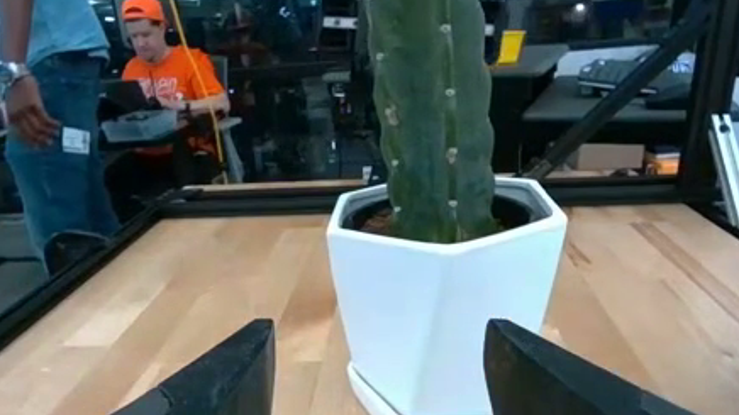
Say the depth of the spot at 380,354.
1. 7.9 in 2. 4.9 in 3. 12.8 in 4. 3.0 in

3. 12.8 in

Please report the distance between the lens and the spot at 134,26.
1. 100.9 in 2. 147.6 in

1. 100.9 in

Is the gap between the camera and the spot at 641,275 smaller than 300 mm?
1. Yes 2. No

2. No

